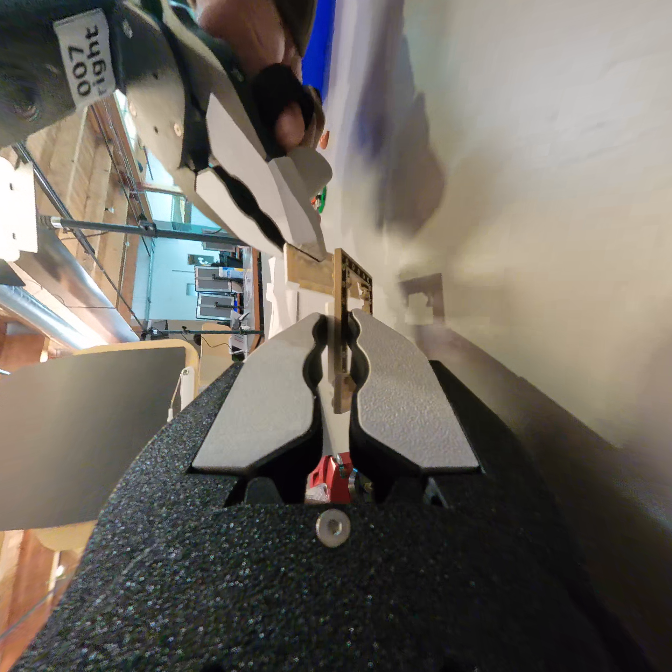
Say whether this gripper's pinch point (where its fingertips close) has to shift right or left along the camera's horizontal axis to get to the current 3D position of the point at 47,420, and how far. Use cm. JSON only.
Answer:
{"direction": "left", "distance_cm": 52.4}

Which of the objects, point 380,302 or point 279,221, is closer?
point 279,221

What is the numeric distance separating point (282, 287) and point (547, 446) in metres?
0.35

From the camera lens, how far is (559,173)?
3.57 inches

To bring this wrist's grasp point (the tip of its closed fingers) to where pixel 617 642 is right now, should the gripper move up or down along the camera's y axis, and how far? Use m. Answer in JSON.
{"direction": "down", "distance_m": 0.054}

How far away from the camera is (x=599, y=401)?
81 mm

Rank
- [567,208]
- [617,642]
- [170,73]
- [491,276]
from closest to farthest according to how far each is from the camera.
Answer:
[617,642] → [567,208] → [491,276] → [170,73]

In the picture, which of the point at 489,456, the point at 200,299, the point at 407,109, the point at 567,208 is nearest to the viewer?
the point at 489,456

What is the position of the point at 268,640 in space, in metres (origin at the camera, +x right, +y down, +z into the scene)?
(-0.009, 0.041, 0.038)

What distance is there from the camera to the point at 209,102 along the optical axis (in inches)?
5.43

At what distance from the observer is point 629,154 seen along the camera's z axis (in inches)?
2.96

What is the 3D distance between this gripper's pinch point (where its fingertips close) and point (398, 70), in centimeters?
16.1

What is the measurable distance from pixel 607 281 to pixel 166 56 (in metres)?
0.20

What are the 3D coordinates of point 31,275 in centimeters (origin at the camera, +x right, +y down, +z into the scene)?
(-333.7, -66.1, 308.8)

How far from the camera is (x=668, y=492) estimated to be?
0.224ft

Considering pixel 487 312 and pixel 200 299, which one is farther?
pixel 200 299

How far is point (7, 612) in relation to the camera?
3.26 metres

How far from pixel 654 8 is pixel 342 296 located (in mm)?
115

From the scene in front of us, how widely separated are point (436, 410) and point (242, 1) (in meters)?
0.22

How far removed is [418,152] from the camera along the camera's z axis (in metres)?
0.16

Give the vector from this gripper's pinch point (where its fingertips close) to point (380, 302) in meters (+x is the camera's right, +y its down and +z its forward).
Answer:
(0.031, -0.013, 0.049)

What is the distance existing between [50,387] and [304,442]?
2.317ft

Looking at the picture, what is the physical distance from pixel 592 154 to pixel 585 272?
3.5cm

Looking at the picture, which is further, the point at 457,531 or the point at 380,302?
the point at 380,302

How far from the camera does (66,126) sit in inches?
176.48

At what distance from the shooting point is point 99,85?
15.3 centimetres

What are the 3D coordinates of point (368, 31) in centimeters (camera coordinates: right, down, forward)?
(2.4, -22.6, 21.0)
